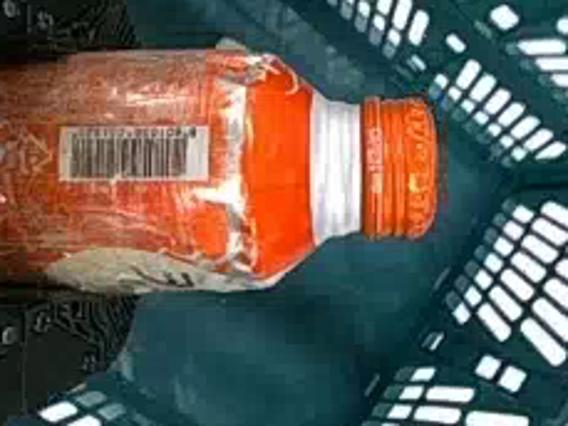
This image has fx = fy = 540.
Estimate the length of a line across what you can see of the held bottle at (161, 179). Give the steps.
Physical span ≈ 6.4 cm
Endpoints: (159, 54), (164, 292)
Span in the image = √((164 − 159)² + (292 − 54)²) = 238 px
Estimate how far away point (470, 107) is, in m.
0.369
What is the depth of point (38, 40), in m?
0.138
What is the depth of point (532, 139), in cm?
35.4
